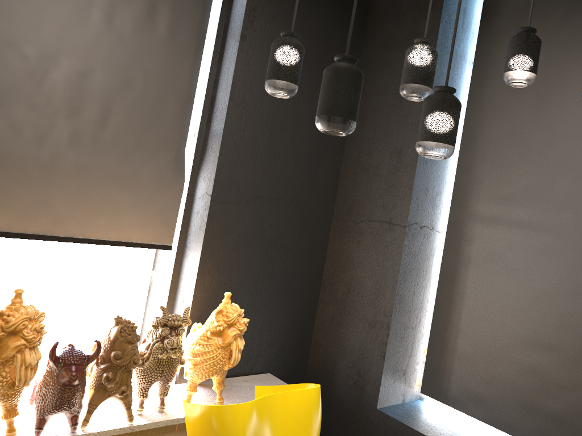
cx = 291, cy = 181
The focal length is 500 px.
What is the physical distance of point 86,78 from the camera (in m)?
2.80

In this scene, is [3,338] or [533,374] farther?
[533,374]

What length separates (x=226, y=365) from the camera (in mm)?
2762

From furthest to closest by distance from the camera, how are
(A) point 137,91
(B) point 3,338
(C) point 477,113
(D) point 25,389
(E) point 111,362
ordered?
(C) point 477,113 > (A) point 137,91 > (D) point 25,389 > (E) point 111,362 > (B) point 3,338

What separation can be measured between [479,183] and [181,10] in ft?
7.50

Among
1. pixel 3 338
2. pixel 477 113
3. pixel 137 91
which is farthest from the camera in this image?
pixel 477 113

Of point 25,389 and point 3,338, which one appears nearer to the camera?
point 3,338

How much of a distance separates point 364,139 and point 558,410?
6.88 ft

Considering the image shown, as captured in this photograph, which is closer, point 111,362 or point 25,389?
point 111,362

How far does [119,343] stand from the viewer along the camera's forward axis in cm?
235

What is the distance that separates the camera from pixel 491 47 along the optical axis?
3.56 metres

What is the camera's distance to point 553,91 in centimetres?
319

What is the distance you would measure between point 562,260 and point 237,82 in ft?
7.41

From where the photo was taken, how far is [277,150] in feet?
11.3

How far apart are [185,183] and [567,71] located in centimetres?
253

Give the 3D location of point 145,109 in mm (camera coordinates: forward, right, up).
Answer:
(3042, -882, 438)

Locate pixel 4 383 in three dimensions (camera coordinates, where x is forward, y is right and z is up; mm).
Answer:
(2034, -1160, -818)

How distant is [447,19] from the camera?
11.3 ft

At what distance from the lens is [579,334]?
2870 millimetres

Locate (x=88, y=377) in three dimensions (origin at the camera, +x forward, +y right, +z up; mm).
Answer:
(2602, -1046, -1014)

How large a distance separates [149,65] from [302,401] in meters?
2.07

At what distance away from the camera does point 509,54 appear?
203 centimetres

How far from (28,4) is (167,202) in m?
1.33
